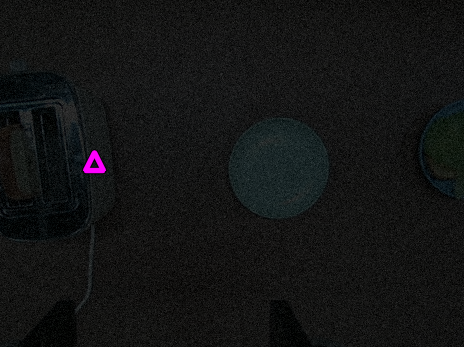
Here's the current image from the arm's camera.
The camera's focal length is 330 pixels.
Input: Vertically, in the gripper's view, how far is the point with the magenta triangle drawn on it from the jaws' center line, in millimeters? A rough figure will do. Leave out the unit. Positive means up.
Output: +64
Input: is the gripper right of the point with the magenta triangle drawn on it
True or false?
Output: True.
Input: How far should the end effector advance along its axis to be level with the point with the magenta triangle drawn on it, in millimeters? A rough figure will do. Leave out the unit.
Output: 354
